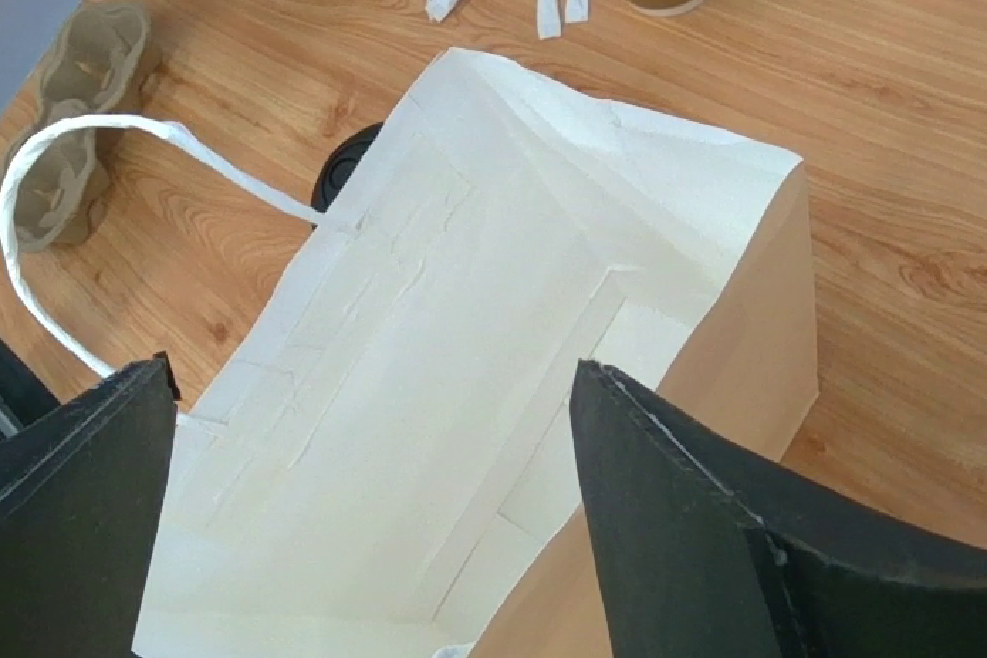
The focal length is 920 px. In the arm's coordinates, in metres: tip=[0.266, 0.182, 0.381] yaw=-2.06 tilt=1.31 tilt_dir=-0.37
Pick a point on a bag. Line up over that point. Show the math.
Bag: pixel (558, 226)
Going straight down, the gripper lands at: (680, 568)
Gap right in the picture ≈ -0.015 m
Gap up in the picture ≈ 0.131 m
Picture right, in the arm's axes = (cos(yaw), sin(yaw)) = (cos(-2.06), sin(-2.06)) = (-0.470, -0.883)
Picture up, in the arm's axes = (-sin(yaw), cos(yaw)) = (0.883, -0.470)
Move = gap right * picture right + gap up * picture up = -0.015 * (-0.470, -0.883) + 0.131 * (0.883, -0.470) = (0.123, -0.048) m
Goal = tip + move = (0.266, 0.182) + (0.123, -0.048) = (0.389, 0.134) m
Distance to move = sqrt(0.123^2 + (-0.048)^2) = 0.132 m
Lined up already (within 0.02 m)? 0.132 >= 0.02, so no
